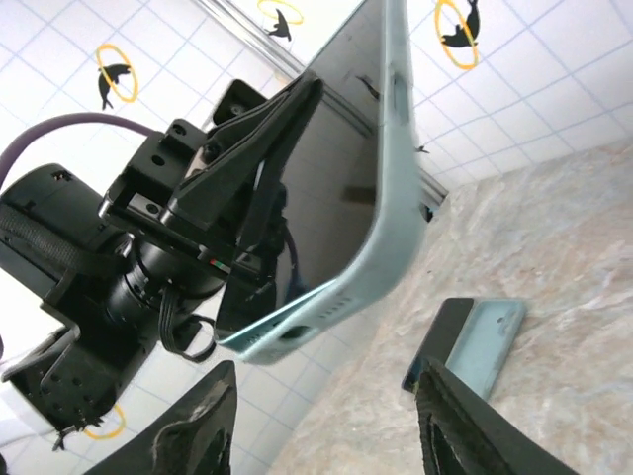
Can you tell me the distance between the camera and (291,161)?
162 millimetres

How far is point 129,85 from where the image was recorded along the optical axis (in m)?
0.728

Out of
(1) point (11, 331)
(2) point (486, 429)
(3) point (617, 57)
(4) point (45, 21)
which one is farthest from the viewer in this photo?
(4) point (45, 21)

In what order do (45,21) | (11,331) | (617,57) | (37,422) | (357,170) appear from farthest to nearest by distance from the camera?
1. (45,21)
2. (11,331)
3. (617,57)
4. (37,422)
5. (357,170)

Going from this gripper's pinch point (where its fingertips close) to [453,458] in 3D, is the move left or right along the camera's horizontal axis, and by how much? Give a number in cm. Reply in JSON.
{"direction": "right", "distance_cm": 2.4}

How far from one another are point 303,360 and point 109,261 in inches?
24.32

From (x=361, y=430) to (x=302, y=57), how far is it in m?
0.686

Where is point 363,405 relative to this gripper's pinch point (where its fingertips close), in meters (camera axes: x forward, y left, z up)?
(0.489, -0.063, -0.218)

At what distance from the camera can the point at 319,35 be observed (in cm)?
69.2

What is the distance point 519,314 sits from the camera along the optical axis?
431 millimetres

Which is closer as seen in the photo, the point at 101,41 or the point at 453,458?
the point at 453,458

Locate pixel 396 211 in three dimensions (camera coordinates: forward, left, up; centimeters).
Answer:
(7.3, -1.4, 0.5)

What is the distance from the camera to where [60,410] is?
0.239 meters

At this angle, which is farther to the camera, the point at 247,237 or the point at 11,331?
the point at 11,331

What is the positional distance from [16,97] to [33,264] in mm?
631

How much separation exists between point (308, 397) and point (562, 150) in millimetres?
639

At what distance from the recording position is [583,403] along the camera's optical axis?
319mm

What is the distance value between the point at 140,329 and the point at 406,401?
384 mm

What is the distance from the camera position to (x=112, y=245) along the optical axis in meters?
0.234

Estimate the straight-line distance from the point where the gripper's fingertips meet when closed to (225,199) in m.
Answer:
0.100

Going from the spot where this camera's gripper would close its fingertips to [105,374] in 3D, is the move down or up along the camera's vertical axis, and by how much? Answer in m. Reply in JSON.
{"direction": "down", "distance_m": 0.048}

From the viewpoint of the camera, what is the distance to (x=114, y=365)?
237mm

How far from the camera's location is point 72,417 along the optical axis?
0.240 m

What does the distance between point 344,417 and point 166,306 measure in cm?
48.2

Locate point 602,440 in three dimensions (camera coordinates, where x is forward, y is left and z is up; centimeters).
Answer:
(29.0, -21.4, -15.3)

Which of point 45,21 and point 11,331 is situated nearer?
point 11,331

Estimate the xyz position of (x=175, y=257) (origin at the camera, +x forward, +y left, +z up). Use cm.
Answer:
(19.9, 7.4, -1.0)
